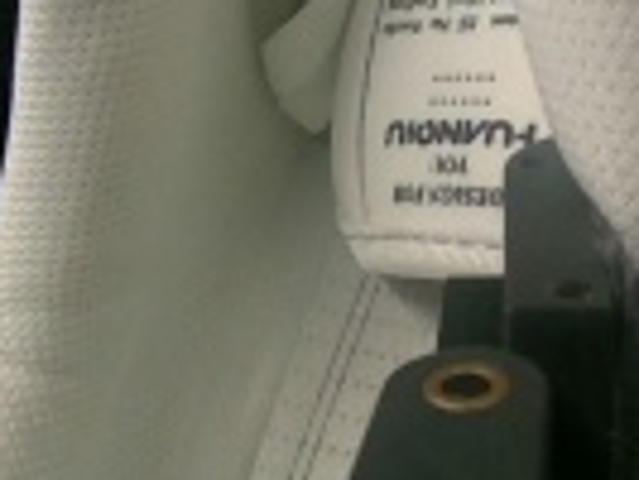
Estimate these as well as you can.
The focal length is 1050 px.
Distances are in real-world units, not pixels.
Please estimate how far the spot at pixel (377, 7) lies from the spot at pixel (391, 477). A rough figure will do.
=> Around 12 cm.
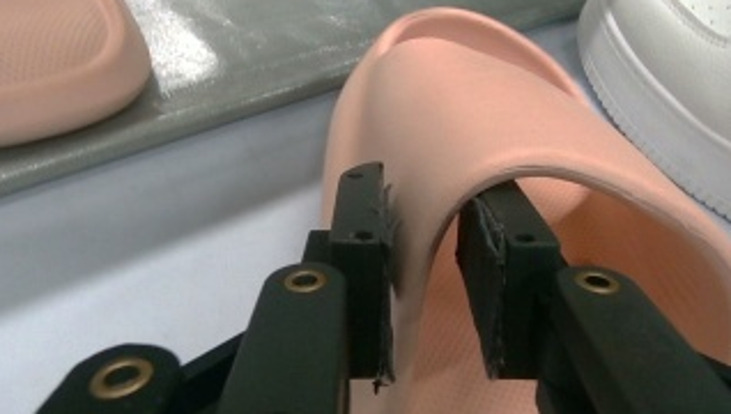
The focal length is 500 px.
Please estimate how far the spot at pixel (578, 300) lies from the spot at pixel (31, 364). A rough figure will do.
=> Around 15 cm.
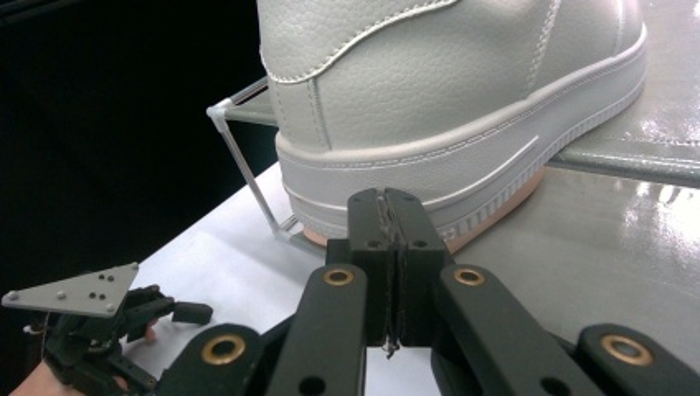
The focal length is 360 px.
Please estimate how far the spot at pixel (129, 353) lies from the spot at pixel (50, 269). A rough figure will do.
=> Around 97 cm.
